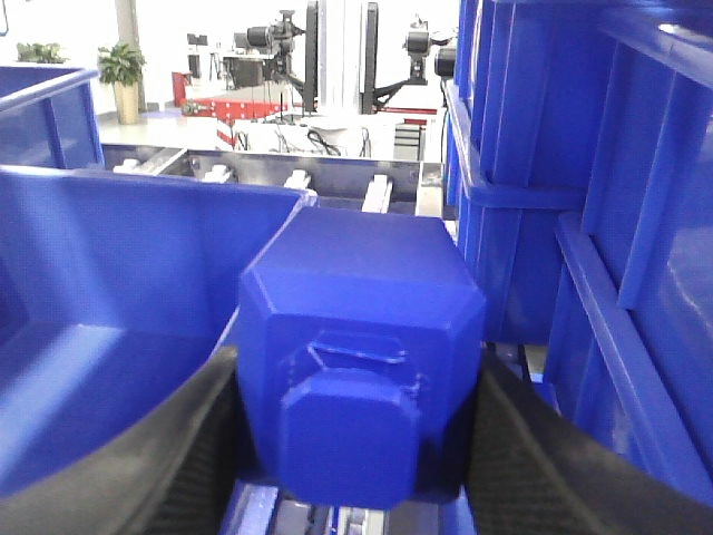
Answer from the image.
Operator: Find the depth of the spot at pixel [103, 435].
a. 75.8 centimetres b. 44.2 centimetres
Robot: b
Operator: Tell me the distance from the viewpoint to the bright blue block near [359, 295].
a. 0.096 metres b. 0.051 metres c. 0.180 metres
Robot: a
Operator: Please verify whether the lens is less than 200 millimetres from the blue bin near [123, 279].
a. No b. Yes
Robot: a
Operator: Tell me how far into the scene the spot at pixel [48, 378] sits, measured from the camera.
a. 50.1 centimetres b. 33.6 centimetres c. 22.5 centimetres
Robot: a
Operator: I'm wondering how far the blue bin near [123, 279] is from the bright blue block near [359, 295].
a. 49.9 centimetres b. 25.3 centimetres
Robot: a
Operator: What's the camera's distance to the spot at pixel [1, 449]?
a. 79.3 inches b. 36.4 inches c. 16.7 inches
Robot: c
